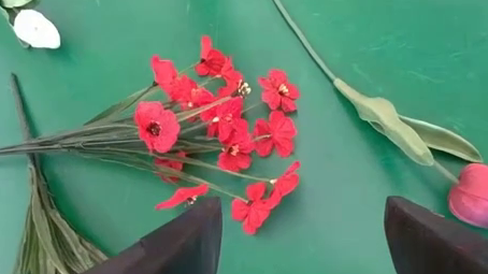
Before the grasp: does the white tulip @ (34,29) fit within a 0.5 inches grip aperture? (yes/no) no
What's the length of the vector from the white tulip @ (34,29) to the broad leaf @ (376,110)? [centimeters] ~31.5 centimeters
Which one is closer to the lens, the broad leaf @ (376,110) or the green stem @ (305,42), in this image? the broad leaf
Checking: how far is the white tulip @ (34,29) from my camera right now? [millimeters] ~321 millimeters
